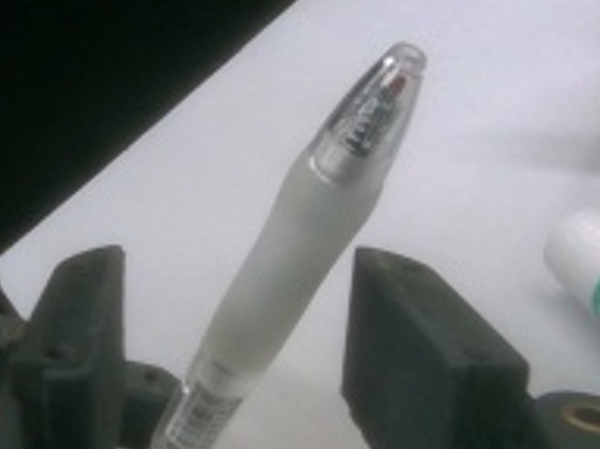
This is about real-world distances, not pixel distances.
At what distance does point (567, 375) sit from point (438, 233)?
3.37 inches

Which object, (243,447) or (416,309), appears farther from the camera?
(243,447)

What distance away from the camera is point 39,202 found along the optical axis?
1167mm

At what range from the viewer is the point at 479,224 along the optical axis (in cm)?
27.8

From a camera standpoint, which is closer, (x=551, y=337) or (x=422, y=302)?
(x=422, y=302)

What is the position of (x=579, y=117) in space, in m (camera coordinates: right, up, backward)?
(0.111, 0.043, -0.303)

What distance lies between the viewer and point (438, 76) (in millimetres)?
383

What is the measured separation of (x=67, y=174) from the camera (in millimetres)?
1192

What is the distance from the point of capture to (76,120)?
3.904 feet

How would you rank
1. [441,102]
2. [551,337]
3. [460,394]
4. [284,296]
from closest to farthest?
[460,394]
[284,296]
[551,337]
[441,102]

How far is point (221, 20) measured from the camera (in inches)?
52.65

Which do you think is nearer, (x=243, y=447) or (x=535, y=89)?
(x=243, y=447)

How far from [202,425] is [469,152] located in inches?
8.92

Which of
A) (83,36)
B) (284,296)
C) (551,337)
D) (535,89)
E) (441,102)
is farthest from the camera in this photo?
(83,36)

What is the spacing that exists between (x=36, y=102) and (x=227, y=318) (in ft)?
3.761

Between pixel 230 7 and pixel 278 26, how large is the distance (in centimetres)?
83.0

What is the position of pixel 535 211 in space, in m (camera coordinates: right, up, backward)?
(0.084, 0.004, -0.270)

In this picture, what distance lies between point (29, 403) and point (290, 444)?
0.175 metres

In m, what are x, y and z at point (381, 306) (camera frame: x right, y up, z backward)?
(0.010, -0.010, -0.089)

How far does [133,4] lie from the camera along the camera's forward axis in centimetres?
121.6

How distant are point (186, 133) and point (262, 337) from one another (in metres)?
0.391

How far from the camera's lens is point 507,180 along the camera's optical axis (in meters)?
0.291

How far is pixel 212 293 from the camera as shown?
0.318 meters
